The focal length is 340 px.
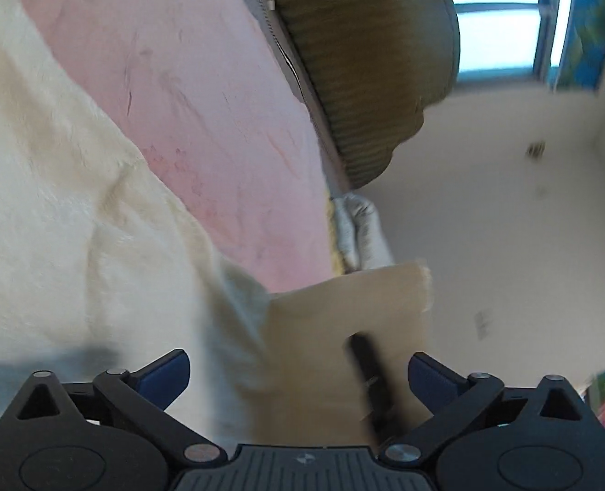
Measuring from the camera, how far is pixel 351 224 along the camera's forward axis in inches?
45.22

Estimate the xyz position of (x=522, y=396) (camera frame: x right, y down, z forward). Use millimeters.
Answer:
(61, 40, 73)

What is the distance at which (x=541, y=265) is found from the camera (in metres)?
1.98

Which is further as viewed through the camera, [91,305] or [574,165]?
[574,165]

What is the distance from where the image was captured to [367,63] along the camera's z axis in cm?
151.4

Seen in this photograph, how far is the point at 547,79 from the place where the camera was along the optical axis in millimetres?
1596

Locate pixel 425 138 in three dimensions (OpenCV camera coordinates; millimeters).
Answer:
(804, -722, 2099)

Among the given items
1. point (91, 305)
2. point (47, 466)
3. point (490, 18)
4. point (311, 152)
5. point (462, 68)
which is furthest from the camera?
point (462, 68)

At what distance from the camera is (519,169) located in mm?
2236

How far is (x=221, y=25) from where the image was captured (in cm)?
40.2

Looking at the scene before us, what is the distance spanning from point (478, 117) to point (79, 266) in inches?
93.07

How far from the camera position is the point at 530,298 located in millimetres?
1939

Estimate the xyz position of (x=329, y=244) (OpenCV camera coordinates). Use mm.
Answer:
(60, -3, 776)

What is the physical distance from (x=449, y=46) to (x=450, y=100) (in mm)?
438

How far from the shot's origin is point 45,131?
114 mm

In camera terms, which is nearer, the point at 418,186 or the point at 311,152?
the point at 311,152

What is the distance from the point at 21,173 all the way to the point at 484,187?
104.26 inches

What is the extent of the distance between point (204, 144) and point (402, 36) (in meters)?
1.51

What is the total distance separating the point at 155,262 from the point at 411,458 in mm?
167

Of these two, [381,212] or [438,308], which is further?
[381,212]

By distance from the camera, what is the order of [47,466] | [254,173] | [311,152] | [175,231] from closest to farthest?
[47,466]
[175,231]
[254,173]
[311,152]

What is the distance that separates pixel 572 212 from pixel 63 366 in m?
2.88

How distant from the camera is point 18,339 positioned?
90 mm
